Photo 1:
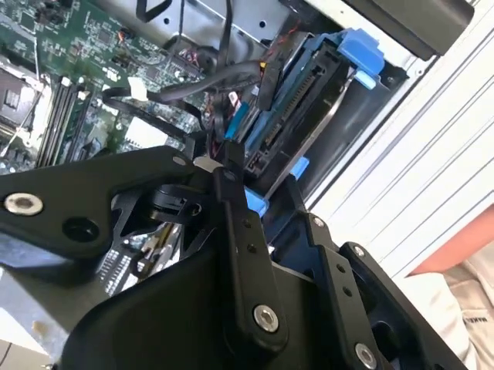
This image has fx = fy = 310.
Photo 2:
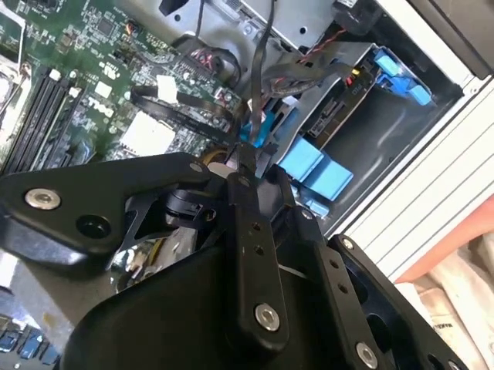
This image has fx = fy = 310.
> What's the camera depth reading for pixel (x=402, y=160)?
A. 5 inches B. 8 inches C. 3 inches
B
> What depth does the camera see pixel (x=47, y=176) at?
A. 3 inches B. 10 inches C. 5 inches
A
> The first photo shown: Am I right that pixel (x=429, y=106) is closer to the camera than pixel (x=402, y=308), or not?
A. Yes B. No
B
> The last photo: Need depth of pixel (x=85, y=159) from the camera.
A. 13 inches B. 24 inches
A
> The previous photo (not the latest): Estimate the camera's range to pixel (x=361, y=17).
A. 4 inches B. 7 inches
B
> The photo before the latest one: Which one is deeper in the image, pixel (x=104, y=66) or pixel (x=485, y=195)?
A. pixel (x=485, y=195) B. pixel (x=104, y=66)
A
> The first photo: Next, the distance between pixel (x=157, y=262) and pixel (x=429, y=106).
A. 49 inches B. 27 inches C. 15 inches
C
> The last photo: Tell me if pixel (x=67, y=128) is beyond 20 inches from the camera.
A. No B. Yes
A
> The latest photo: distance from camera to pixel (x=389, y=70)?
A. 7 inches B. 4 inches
A
